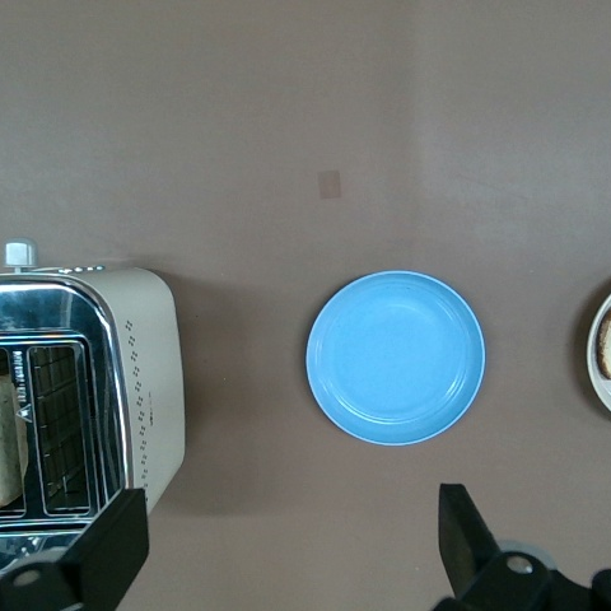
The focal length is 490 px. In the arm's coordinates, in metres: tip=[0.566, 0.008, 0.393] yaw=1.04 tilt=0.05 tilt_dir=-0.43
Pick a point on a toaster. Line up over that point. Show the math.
Toaster: at (84, 337)
Spot straight below the gripper: (316, 319)
Error right in the image ≈ -0.174 m
Error up in the image ≈ 0.015 m, after correcting for the viewing angle (in raw pixels, the point is below the landing spot)
Image right, in the arm's axes = (cos(yaw), sin(yaw)) = (cos(1.04), sin(1.04)) = (0.506, 0.862)
Image up, in the arm's axes = (-sin(yaw), cos(yaw)) = (-0.862, 0.506)
Move = error right × image right + error up × image up = -0.174 × (0.506, 0.862) + 0.015 × (-0.862, 0.506) = (-0.101, -0.142) m
New position = tip + move = (0.566, 0.008) + (-0.101, -0.142) = (0.465, -0.134) m
Distance to move = √((-0.101)² + (-0.142)²) = 0.174 m
Lined up before the move (within 0.02 m)? 0.174 ≥ 0.02, so no
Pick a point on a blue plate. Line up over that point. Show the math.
Blue plate: at (395, 350)
Spot straight below the gripper: (316, 319)
Error right in the image ≈ 0.089 m
Error up in the image ≈ -0.041 m
Image right, in the arm's axes = (cos(yaw), sin(yaw)) = (cos(1.04), sin(1.04)) = (0.506, 0.862)
Image up, in the arm's axes = (-sin(yaw), cos(yaw)) = (-0.862, 0.506)
Move = error right × image right + error up × image up = 0.089 × (0.506, 0.862) + (-0.041) × (-0.862, 0.506) = (0.080, 0.056) m
New position = tip + move = (0.566, 0.008) + (0.080, 0.056) = (0.646, 0.064) m
Distance to move = √(0.080² + 0.056²) = 0.098 m
Lined up before the move (within 0.02 m)? 0.098 ≥ 0.02, so no
